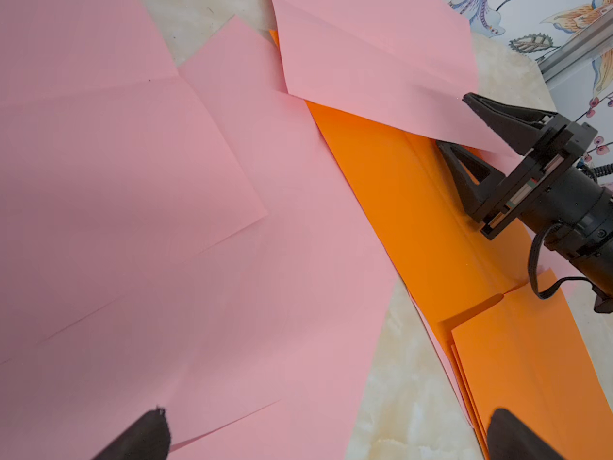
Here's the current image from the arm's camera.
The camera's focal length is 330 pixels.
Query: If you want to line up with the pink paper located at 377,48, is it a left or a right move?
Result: right
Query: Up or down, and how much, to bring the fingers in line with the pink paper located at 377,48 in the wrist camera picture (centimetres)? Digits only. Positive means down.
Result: -10.5
